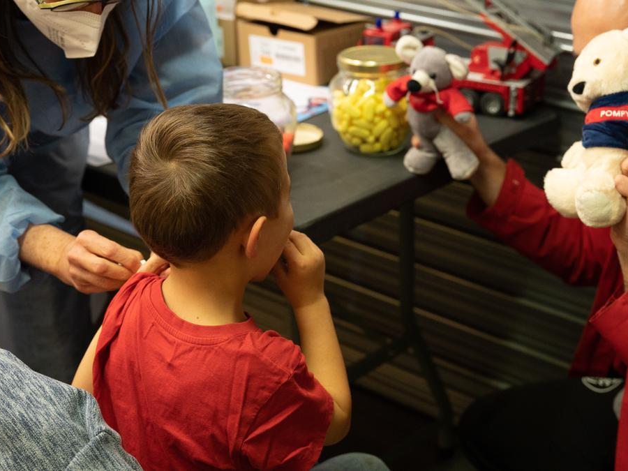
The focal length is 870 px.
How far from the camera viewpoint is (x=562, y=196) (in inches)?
46.4

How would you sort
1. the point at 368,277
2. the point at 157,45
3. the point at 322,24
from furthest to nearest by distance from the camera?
1. the point at 368,277
2. the point at 322,24
3. the point at 157,45

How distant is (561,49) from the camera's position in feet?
5.72

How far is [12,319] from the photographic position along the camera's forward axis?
165cm

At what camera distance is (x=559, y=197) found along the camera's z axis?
1184 millimetres

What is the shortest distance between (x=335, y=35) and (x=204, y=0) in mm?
307

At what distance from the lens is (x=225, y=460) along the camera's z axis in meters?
0.94

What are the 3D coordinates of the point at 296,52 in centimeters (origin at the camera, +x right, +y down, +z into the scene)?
(-4, -42, 198)

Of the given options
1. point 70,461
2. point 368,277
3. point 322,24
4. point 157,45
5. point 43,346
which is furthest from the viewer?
point 368,277

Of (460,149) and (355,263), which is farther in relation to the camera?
(355,263)

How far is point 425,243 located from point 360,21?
60 centimetres

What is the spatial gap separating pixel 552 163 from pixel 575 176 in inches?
31.0

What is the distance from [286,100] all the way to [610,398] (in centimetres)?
78

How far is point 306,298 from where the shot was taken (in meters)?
1.04

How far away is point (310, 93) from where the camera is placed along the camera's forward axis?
196 centimetres

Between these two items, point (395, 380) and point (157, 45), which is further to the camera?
point (395, 380)

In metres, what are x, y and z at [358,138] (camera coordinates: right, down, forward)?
(0.08, -0.18, 1.57)

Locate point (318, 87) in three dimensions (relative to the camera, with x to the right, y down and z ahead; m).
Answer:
(0.01, -0.34, 2.00)

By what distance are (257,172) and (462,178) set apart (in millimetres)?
681

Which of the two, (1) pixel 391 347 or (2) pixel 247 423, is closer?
(2) pixel 247 423

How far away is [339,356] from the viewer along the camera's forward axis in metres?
1.02

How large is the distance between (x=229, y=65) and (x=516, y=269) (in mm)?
868

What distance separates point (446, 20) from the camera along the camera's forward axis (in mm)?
1987
